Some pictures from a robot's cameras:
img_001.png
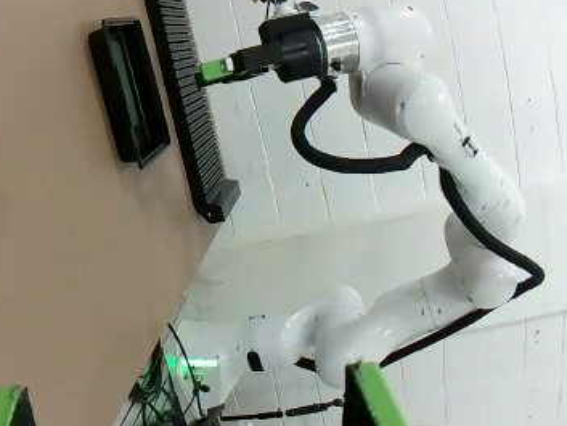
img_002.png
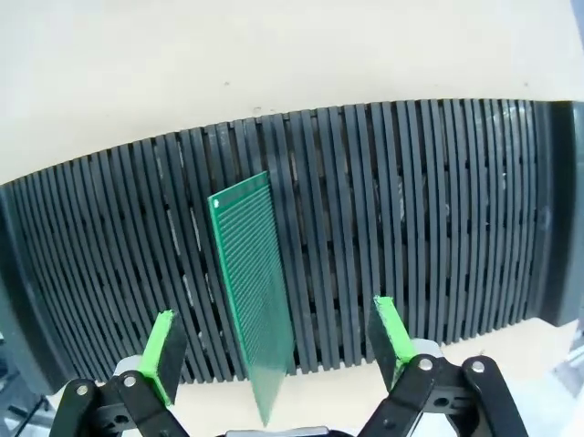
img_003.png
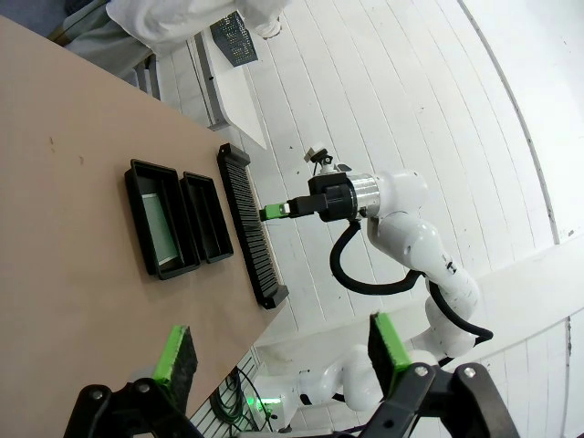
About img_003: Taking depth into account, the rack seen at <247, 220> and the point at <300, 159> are 1.3 m apart.
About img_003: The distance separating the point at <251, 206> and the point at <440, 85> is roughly 1.7 m.
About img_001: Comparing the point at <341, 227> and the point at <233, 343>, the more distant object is the point at <341, 227>.
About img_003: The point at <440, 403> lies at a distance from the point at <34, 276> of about 0.4 m.
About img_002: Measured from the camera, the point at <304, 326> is 0.2 m away.
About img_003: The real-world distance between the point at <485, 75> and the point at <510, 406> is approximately 2.3 m.
